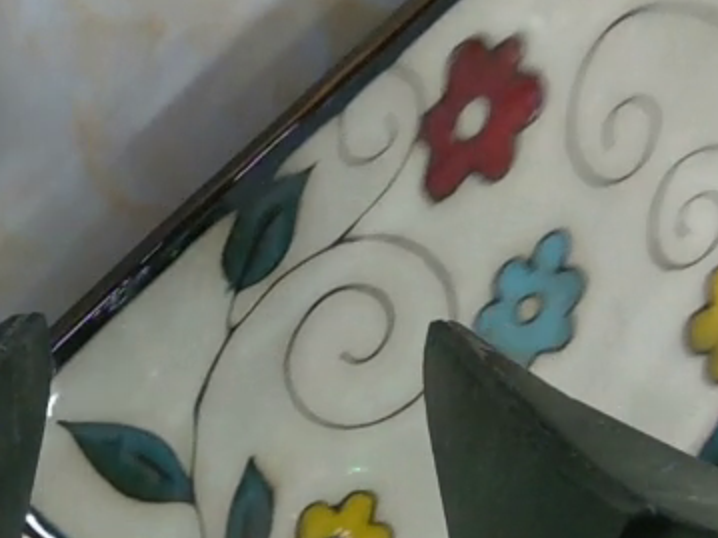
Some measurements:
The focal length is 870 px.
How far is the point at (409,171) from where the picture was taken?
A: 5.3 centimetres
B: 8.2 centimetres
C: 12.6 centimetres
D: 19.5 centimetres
D

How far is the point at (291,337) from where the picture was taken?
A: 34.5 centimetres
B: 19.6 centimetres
B

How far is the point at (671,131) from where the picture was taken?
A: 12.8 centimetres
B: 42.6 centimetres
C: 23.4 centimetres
C

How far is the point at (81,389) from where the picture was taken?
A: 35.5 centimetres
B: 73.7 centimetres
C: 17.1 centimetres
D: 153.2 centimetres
C

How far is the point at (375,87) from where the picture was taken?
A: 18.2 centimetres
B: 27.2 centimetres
A

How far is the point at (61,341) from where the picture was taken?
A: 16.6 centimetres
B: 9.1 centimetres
A

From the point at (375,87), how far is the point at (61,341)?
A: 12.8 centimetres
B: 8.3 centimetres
B

